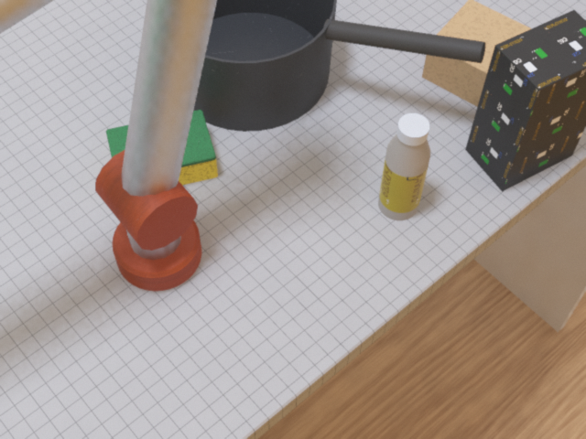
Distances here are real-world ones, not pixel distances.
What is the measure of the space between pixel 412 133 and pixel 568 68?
0.531 ft

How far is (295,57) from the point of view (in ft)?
2.98

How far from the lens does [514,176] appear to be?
934mm

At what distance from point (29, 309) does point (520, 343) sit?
1.14 metres

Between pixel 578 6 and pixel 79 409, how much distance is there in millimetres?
787

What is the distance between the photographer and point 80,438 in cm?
79.0

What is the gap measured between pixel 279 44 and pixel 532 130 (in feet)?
1.14

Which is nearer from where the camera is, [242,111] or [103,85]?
[242,111]

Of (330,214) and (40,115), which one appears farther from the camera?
(40,115)

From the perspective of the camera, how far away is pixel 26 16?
1.830 feet

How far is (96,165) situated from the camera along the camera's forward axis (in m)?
0.96

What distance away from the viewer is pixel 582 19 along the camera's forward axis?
0.86 m

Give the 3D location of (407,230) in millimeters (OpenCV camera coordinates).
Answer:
(123, 11, 920)

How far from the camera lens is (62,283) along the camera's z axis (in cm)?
88.0

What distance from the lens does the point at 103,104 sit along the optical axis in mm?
1012

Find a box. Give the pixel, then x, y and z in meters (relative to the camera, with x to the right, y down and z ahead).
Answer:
(532, 101), at (0.230, -0.113, 0.827)

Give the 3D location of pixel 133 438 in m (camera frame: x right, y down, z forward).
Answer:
(-0.147, 0.201, 0.791)

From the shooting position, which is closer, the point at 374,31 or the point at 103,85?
the point at 374,31
